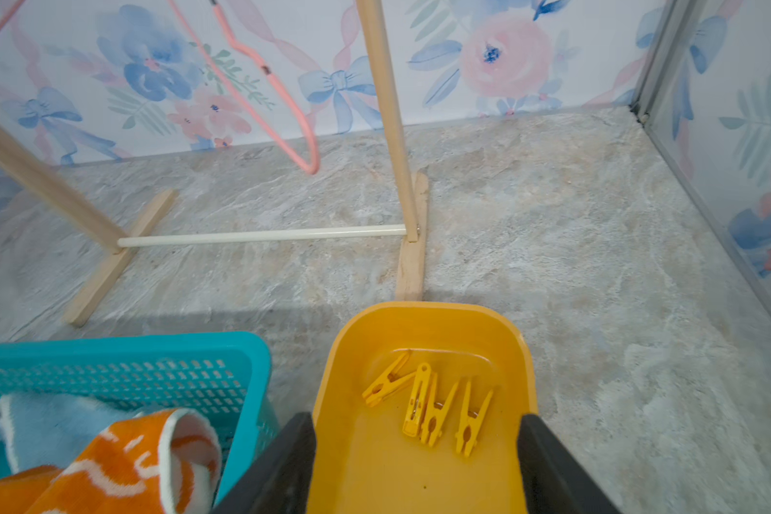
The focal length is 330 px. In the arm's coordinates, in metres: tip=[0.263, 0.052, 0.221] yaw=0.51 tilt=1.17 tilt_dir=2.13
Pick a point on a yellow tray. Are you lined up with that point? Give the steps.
Yellow tray: pixel (397, 481)
Spot straight below the gripper: (457, 501)
Offset right in the picture ≈ -0.049 m
Offset up in the picture ≈ 0.013 m
Picture right, in the arm's axes = (cos(yaw), sin(yaw)) = (cos(0.51), sin(0.51)) = (0.873, 0.488)
Picture up, in the arm's axes = (-sin(yaw), cos(yaw)) = (-0.488, 0.873)
Move = offset right × picture right + offset up × picture up = -0.049 × (0.873, 0.488) + 0.013 × (-0.488, 0.873) = (-0.049, -0.013) m
Target = tip + move = (0.263, 0.052) + (-0.049, -0.013) = (0.214, 0.039) m
Length of the move = √((-0.049)² + (-0.013)²) = 0.051 m
Lined up (within 0.02 m)? 0.051 ≥ 0.02, so no
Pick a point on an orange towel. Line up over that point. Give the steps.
Orange towel: pixel (119, 467)
Spot straight below the gripper: (457, 501)
Offset right in the picture ≈ -0.217 m
Offset up in the picture ≈ 0.009 m
Picture right, in the arm's axes = (cos(yaw), sin(yaw)) = (cos(0.51), sin(0.51)) = (0.873, 0.488)
Picture up, in the arm's axes = (-sin(yaw), cos(yaw)) = (-0.488, 0.873)
Move = offset right × picture right + offset up × picture up = -0.217 × (0.873, 0.488) + 0.009 × (-0.488, 0.873) = (-0.194, -0.098) m
Target = tip + move = (0.263, 0.052) + (-0.194, -0.098) = (0.069, -0.046) m
Length of the move = √((-0.194)² + (-0.098)²) = 0.217 m
Lined up already (within 0.02 m)? 0.217 ≥ 0.02, so no
